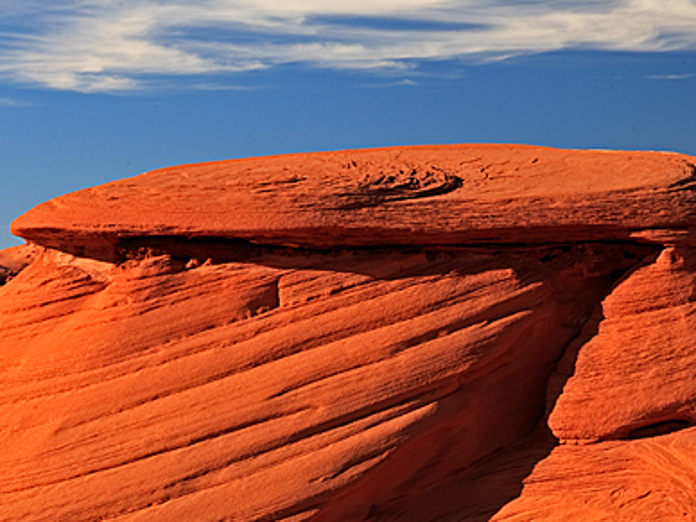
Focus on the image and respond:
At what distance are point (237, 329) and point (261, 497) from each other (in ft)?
4.09

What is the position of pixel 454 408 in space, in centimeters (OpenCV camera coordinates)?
(75, 104, 782)

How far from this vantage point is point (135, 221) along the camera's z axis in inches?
312

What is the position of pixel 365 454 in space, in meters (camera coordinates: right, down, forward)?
(0.11, 1.29, 7.33)

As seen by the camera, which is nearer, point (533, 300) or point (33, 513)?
point (33, 513)

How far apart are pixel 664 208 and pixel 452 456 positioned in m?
2.44

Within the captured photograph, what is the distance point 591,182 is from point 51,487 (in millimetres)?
4739

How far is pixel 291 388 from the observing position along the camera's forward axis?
7.44 m

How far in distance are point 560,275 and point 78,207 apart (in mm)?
3661

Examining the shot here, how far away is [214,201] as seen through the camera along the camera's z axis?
26.2ft

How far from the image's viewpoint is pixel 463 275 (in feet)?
26.7

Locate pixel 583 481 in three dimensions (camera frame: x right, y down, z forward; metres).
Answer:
(1.70, 1.59, 7.99)

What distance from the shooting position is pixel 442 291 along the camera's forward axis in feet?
26.3

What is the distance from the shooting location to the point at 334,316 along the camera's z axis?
7.78m

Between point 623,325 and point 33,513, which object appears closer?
point 33,513

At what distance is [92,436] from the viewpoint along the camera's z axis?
723cm

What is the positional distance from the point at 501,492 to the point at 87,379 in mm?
3057

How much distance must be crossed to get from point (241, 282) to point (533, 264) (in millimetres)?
2210

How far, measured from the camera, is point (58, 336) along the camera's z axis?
7.83 meters

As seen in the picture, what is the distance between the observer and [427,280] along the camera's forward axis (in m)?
8.04
